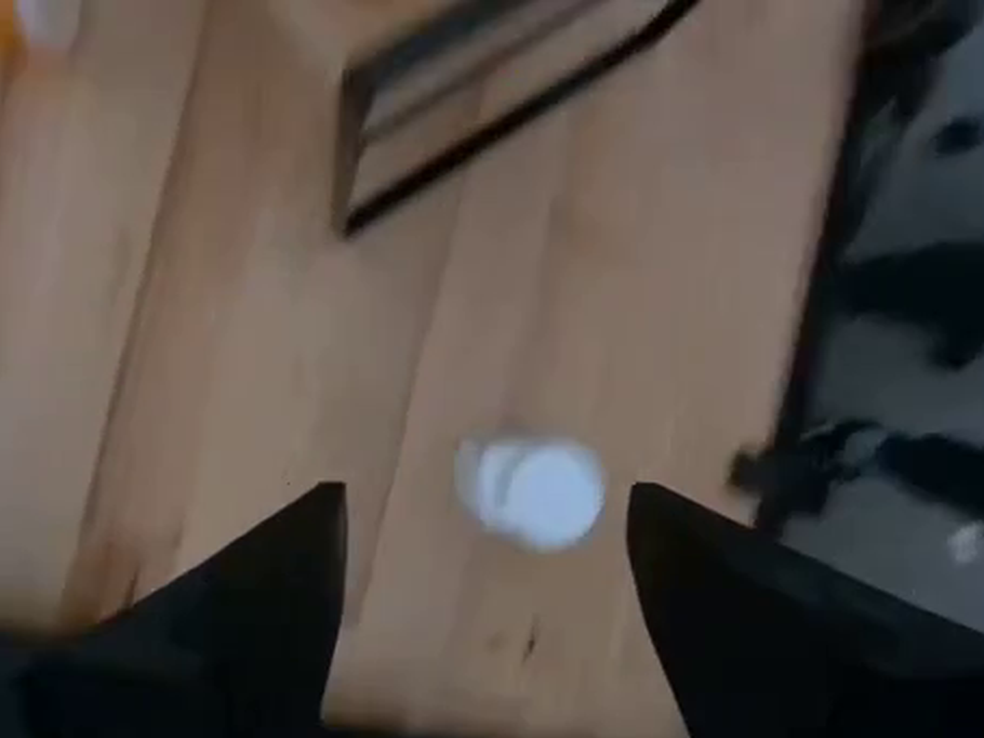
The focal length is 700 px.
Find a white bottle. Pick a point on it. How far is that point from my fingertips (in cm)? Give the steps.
Where the fingertips would meet: at (497, 518), depth ≈ 11.0 cm
White bottle: at (535, 488), depth ≈ 27.5 cm
Forward = object depth − fingertip depth = 27.5 − 11.0 = 16.5 cm
Right of the fingertips ≈ 3.0 cm
Down from the fingertips ≈ 1.7 cm
Distance = √(forward² + right² + down²) = √(16.5² + 3.0² + 1.7²) = 16.9 cm
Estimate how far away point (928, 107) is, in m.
0.38
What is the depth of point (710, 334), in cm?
37.5
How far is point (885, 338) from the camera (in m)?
0.39
